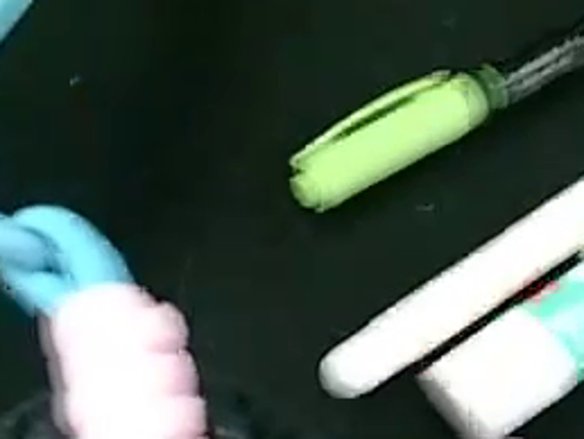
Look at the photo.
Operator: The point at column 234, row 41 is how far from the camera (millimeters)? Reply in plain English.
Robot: Maybe 231mm.
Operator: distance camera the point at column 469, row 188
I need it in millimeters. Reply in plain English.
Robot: Roughly 232mm from the viewpoint.
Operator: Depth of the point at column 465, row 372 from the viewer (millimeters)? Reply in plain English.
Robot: Roughly 214mm from the viewpoint.
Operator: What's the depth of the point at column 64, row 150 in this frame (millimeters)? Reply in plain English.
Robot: Close to 219mm.
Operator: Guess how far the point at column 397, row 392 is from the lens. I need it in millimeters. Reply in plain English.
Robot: 220mm or so.
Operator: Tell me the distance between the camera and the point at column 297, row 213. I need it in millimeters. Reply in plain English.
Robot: It's about 224mm away.
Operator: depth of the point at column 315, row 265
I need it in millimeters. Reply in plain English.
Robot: It's roughly 222mm from the lens.
